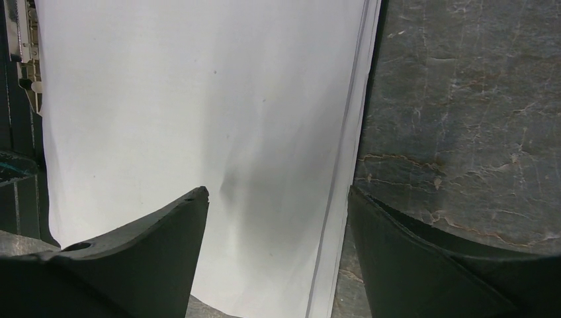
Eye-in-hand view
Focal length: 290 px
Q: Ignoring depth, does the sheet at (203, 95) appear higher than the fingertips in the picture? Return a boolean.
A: True.
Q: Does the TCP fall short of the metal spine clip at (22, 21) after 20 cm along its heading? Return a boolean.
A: False
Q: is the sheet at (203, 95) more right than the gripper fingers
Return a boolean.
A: False
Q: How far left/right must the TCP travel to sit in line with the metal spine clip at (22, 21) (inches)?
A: 6.7 in to the left, roughly.
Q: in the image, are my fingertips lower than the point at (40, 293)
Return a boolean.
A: False.
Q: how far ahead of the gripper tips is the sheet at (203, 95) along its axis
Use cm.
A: About 5.4 cm, forward only.
